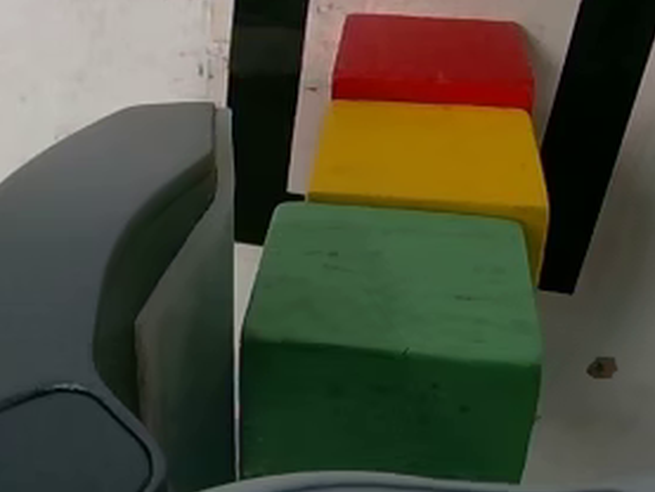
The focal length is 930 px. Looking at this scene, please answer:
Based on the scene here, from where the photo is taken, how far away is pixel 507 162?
0.164 m

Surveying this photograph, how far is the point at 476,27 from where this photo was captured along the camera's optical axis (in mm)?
214

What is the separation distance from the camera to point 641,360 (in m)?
0.264

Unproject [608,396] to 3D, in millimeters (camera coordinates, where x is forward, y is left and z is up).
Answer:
(271, -78, -42)

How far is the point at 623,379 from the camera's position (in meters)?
0.268

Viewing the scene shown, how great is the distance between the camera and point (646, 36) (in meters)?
0.218

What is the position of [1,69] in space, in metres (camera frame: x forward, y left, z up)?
(0.234, 0.086, 0.047)

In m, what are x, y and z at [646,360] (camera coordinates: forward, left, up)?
(0.264, -0.085, -0.031)

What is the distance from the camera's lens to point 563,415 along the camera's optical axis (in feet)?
0.907

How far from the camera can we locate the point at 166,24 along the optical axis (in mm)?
225

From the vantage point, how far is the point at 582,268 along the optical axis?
0.250 meters

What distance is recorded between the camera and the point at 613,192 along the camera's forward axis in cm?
23.9
